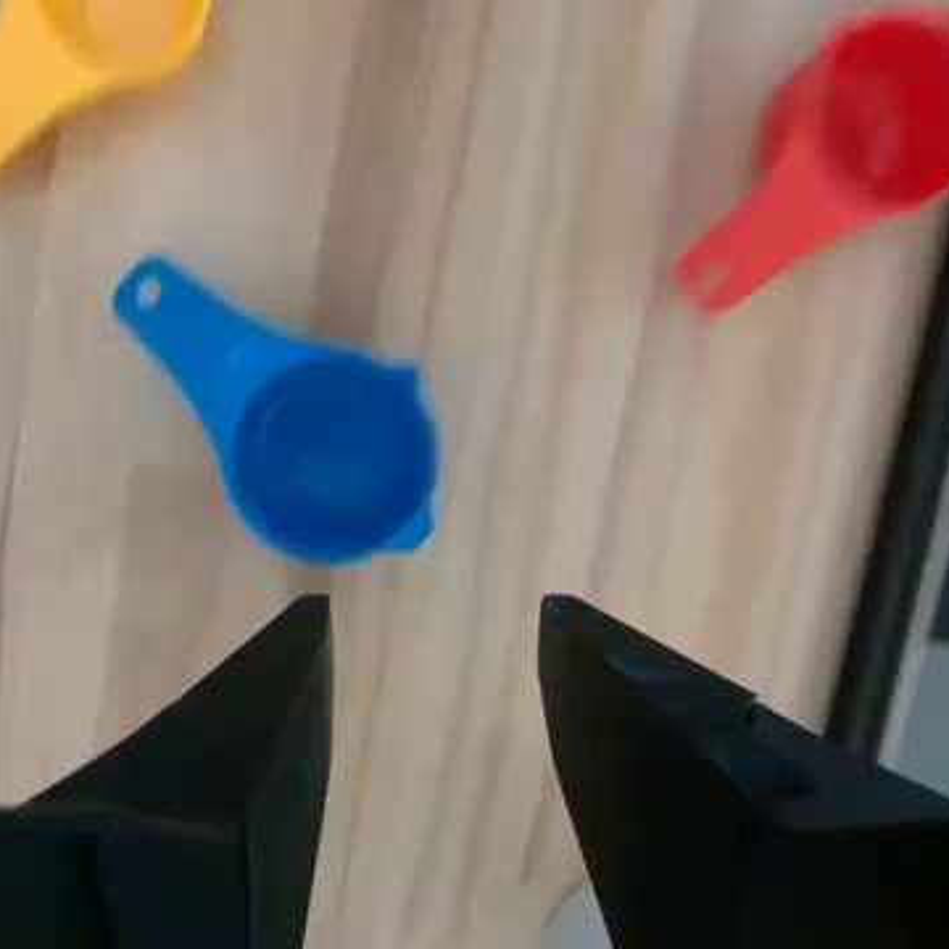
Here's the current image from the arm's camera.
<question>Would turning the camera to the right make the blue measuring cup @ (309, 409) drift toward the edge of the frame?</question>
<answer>Yes.</answer>
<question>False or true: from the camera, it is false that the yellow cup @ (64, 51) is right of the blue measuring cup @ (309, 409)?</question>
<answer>True.</answer>
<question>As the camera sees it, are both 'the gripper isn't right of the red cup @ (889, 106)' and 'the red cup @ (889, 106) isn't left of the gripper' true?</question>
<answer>Yes.</answer>
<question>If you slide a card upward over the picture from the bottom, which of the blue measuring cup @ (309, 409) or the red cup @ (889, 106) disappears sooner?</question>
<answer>The blue measuring cup.</answer>
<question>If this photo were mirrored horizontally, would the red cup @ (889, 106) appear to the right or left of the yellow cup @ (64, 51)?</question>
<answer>Left.</answer>
